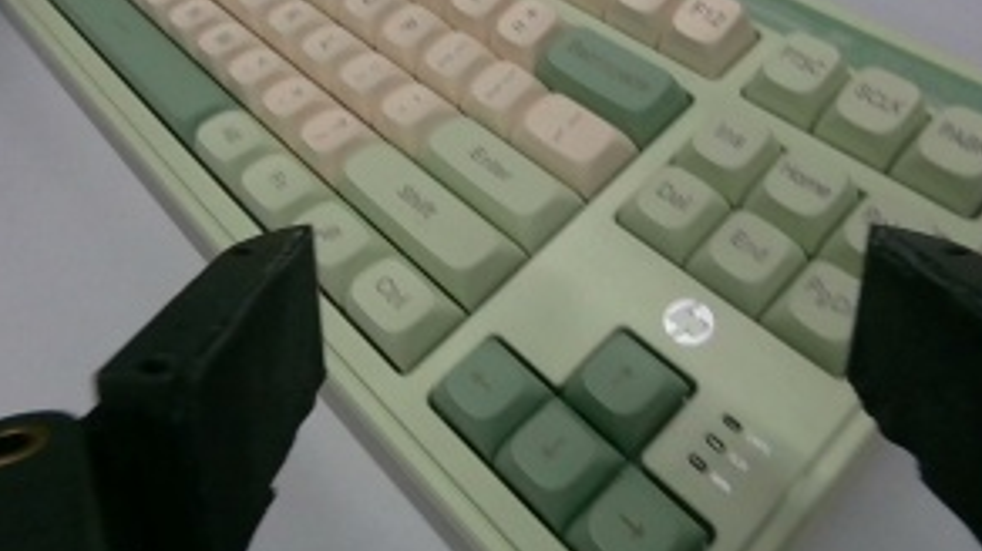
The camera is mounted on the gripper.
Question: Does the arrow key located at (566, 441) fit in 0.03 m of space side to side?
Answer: yes

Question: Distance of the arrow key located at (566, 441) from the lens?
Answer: The range from the camera to the arrow key located at (566, 441) is 13 cm.

